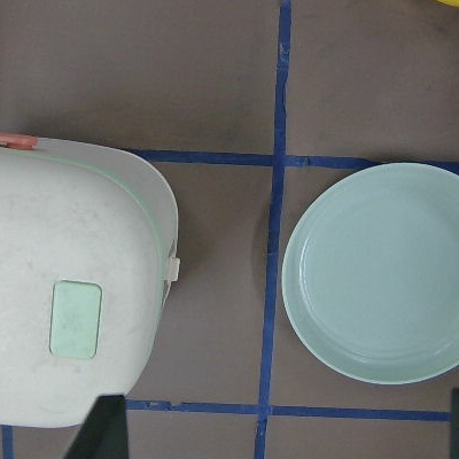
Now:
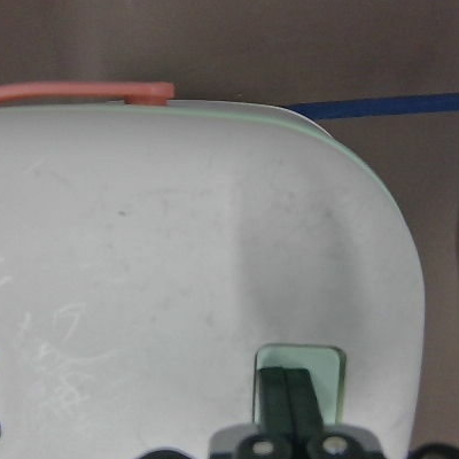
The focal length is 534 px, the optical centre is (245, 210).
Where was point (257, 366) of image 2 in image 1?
[54, 291]
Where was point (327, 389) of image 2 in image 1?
[92, 306]
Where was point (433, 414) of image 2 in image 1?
[232, 377]
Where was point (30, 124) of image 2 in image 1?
out of view
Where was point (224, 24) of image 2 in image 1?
[102, 91]
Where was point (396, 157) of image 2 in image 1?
[213, 192]
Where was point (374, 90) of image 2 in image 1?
[200, 146]
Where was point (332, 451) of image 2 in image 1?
on the gripper
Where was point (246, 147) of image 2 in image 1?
[58, 177]
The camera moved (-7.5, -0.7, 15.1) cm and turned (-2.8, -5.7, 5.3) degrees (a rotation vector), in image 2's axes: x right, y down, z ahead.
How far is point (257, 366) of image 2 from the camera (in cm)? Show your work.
In image 1: (54, 291)
Lens distortion: small
Without the rotation = (54, 291) rotated by (2.8, 5.7, -5.3) degrees = (120, 277)
Shift in x = 120 − 257 = -137 px
Pixels from centre = 120 − 245 = -125 px
Depth = (focal length × move right − pixels from centre × move ahead) / shift = (534 × (-7.5) − (-125) × 15.1) / (-137) = (-4005 − (-1887.5)) / (-137) = -2117.5 / (-137) = 15.5 cm
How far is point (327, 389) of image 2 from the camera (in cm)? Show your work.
In image 1: (92, 306)
Lens distortion: small
Without the rotation = (92, 306) rotated by (2.8, 5.7, -5.3) degrees = (157, 288)
Shift in x = 157 − 327 = -170 px
Pixels from centre = 157 − 245 = -88 px
Depth = (focal length × move right − pixels from centre × move ahead) / shift = (534 × (-7.5) − (-88) × 15.1) / (-170) = (-4005 − (-1328.8)) / (-170) = -2676.2 / (-170) = 15.7 cm
